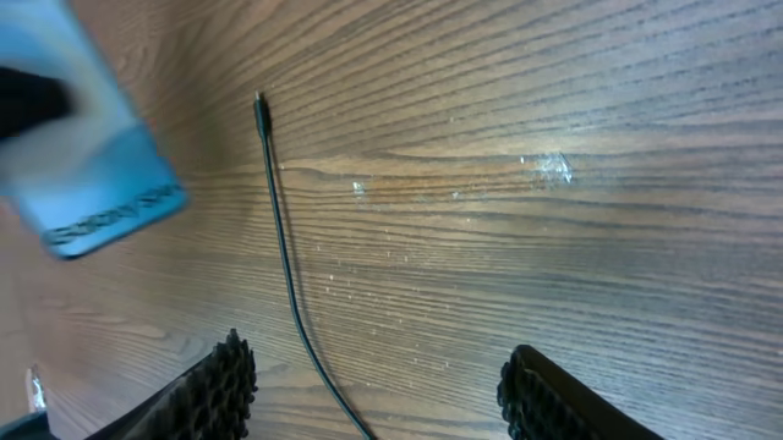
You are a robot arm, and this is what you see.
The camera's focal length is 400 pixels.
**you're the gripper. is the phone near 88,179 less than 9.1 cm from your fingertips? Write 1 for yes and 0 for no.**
0

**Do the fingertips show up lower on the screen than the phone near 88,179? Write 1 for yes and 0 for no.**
1

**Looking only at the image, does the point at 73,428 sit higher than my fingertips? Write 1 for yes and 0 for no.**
0

